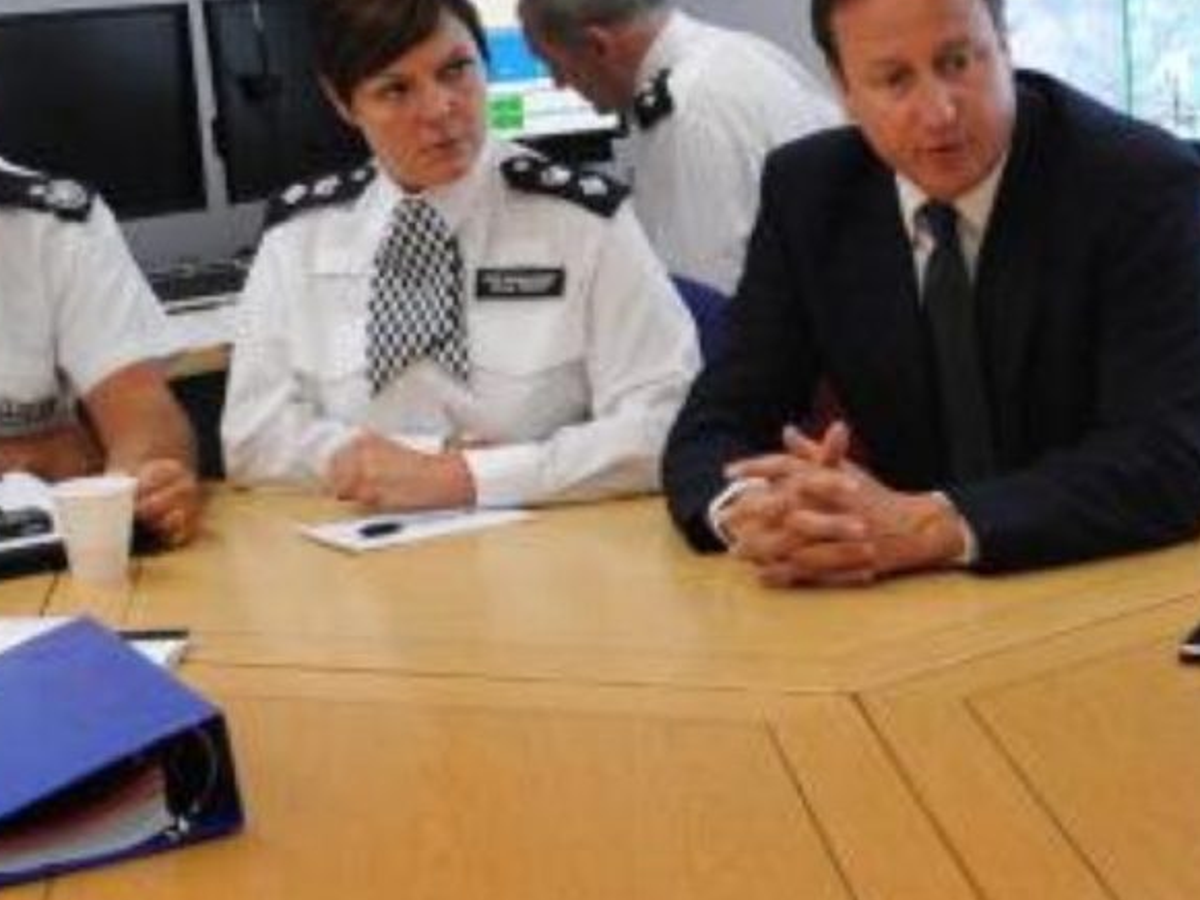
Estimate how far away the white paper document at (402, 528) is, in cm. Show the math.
Edges: (312, 541), (529, 512)
True span: about 25.0 cm
Span in pixels = sqrt((529 - 312)^2 + (541 - 512)^2) = 219 px
Focal length: about 2400 px
Depth = focal length * true span / span in pixels = 2400 * 25.0 / 219 = 274.0 cm
